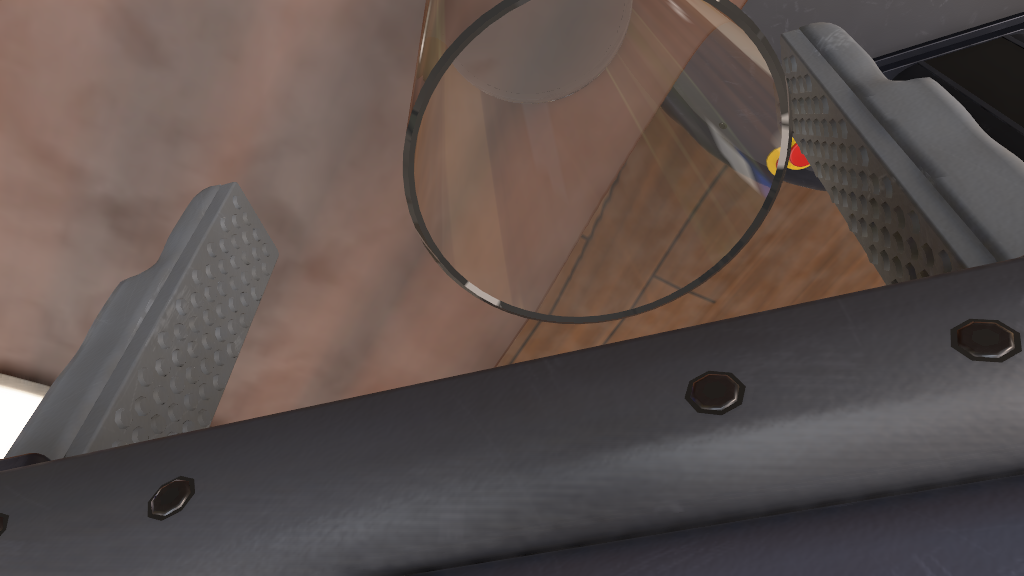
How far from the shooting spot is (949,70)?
748 millimetres

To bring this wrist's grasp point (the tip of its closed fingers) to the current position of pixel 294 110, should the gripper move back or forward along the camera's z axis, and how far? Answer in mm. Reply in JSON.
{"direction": "forward", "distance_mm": 86}

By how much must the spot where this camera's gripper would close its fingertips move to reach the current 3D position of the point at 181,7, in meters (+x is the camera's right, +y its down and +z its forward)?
(-0.095, -0.054, 0.065)

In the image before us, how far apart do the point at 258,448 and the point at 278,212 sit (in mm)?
202

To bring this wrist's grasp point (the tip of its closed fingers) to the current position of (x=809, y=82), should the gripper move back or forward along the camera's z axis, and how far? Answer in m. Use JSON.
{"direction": "back", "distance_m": 0.029}

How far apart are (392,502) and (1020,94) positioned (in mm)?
805

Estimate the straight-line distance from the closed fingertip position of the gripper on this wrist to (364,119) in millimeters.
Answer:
105

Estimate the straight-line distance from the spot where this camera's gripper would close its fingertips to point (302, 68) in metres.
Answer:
0.109

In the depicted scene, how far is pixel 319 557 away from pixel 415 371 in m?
0.253

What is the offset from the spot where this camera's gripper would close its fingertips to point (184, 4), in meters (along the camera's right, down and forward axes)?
(-0.094, -0.055, 0.064)

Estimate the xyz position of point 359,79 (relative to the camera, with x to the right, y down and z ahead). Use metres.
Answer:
(-0.048, -0.065, 0.236)

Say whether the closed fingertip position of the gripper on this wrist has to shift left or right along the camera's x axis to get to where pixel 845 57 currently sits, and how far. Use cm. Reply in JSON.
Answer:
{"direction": "right", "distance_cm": 5.6}

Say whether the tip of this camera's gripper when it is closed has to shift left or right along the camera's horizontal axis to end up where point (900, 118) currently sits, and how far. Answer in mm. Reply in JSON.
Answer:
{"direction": "right", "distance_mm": 56}

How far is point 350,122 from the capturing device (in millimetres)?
244

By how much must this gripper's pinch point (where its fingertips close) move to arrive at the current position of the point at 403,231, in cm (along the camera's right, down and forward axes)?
(-3.8, 0.7, 11.7)

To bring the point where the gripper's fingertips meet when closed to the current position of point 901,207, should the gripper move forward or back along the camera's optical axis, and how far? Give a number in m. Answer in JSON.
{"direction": "back", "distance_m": 0.057}

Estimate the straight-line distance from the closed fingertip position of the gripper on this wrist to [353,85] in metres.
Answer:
0.103

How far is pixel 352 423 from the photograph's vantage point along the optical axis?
0.233 ft

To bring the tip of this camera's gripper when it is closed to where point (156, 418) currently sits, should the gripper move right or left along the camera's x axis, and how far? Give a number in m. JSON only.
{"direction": "left", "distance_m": 0.053}

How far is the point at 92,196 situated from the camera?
251mm
